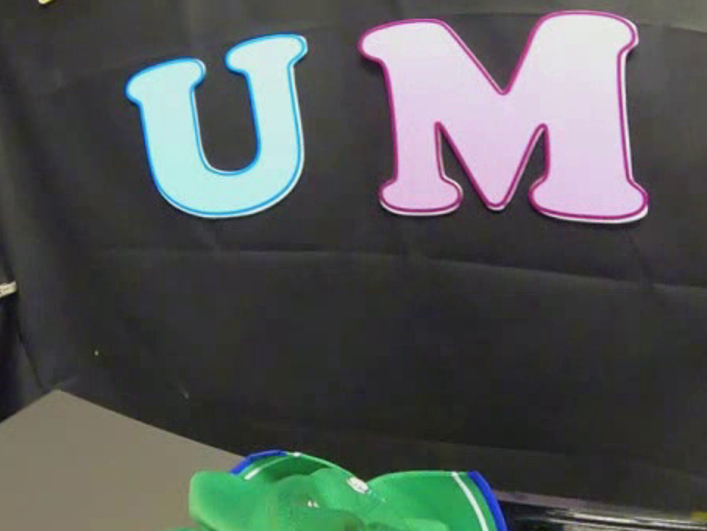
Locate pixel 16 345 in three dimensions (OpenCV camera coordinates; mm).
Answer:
(-814, 198, 1031)

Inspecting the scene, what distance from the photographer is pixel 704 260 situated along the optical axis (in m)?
0.614

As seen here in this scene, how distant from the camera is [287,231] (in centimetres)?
82.9

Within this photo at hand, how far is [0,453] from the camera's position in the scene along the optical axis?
41.7 cm

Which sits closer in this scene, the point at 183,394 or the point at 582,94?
the point at 582,94

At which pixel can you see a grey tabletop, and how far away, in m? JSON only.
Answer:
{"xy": [21, 525], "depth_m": 0.329}

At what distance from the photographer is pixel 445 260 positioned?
29.90 inches

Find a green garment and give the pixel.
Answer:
(409, 525)

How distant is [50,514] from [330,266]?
1.937 ft

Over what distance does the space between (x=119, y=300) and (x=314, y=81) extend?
0.658m

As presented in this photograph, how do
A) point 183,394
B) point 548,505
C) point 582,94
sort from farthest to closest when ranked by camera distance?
point 183,394, point 582,94, point 548,505

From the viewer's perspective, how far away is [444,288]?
775mm

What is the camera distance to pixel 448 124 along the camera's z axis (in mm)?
691

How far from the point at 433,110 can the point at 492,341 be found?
409 mm

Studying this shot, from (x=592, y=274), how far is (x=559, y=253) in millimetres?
60

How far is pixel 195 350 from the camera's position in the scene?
0.988m

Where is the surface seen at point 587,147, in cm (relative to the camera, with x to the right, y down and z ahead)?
(31.7, -19.2, 63.2)

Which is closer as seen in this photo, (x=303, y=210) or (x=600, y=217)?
(x=600, y=217)

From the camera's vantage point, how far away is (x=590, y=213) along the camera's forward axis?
66.0 cm
